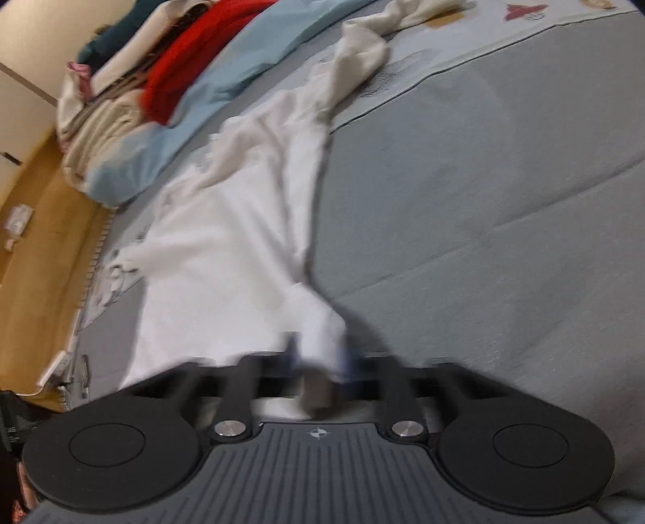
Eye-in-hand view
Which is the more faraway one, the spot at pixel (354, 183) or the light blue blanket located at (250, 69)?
light blue blanket located at (250, 69)
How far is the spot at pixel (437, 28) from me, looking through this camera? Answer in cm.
29.2
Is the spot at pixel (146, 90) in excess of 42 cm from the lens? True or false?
true
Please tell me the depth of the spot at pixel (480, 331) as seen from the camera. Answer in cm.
14.5
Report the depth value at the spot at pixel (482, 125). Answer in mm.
197
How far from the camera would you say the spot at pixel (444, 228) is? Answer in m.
0.188
